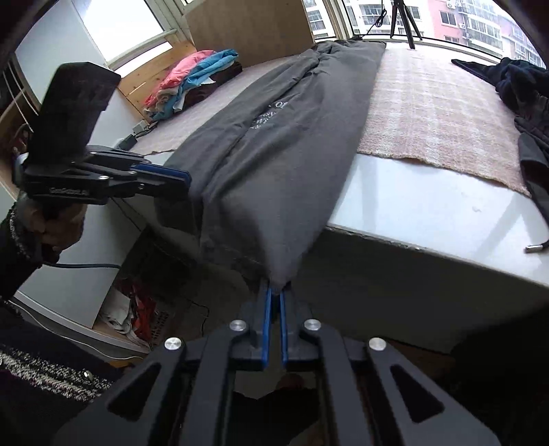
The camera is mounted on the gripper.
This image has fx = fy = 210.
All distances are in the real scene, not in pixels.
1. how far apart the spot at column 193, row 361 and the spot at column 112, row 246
1027 mm
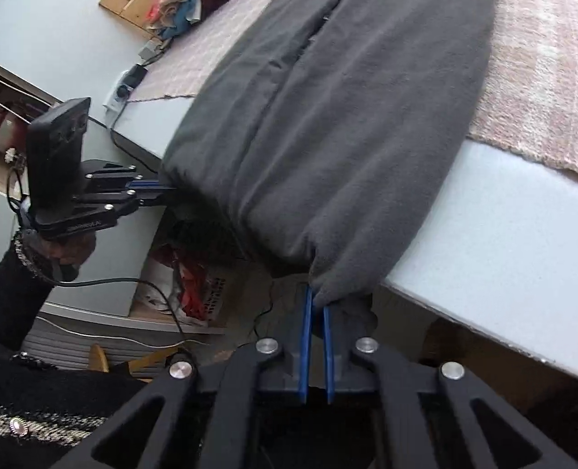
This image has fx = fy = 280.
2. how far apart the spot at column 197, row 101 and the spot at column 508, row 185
255 mm
